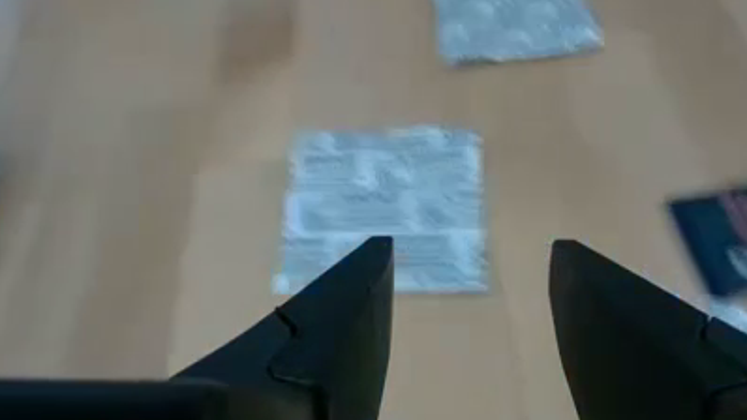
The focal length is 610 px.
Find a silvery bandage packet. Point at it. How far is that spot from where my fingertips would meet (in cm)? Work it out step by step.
Where the fingertips would meet: pixel (470, 263), depth: about 11.0 cm
Silvery bandage packet: pixel (381, 182), depth: about 28.3 cm
Ahead = object depth - fingertip depth = 28.3 - 11.0 = 17.3 cm
Right of the fingertips: about -2.5 cm
Down from the fingertips: about -0.7 cm
Total distance = sqrt(ahead^2 + right^2 + down^2) = sqrt(17.3^2 + (-2.5)^2 + (-0.7)^2) = 17.5 cm
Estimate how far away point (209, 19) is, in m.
0.372
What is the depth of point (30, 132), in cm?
33.5
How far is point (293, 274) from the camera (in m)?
0.262
